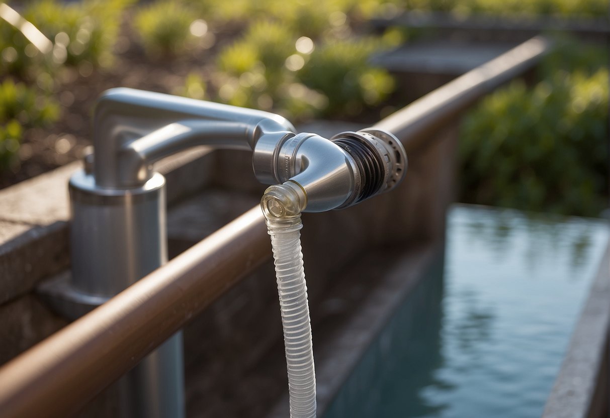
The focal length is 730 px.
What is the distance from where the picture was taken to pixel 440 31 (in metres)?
8.04

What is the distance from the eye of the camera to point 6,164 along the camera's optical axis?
231 centimetres

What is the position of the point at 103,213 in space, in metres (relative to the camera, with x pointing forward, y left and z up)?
(1.14, 0.31, -0.01)

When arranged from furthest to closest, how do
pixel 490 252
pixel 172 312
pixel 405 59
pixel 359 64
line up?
pixel 405 59 > pixel 359 64 > pixel 490 252 > pixel 172 312

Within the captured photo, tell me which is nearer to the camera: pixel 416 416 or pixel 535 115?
pixel 416 416

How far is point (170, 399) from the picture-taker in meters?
1.23

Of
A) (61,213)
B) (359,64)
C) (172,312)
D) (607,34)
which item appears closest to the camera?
(172,312)

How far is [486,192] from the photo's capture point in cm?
491

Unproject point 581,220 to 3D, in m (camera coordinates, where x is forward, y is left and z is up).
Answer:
(3.33, -1.27, -0.05)

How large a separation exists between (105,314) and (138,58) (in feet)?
14.2

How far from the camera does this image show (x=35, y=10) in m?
4.15

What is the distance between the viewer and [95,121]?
1158mm

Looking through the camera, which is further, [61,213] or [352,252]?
[352,252]

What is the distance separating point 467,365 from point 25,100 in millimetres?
1825

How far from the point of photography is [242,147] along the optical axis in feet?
3.52

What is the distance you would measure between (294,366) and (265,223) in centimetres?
20

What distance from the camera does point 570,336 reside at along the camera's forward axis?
2.16m

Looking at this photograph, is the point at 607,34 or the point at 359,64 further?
the point at 607,34

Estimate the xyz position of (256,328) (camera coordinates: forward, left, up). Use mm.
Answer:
(2363, 158, -389)

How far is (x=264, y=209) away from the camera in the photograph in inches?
33.5

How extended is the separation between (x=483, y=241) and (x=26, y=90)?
200 centimetres

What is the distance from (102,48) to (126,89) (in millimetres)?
3036

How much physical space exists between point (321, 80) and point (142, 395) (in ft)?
9.91
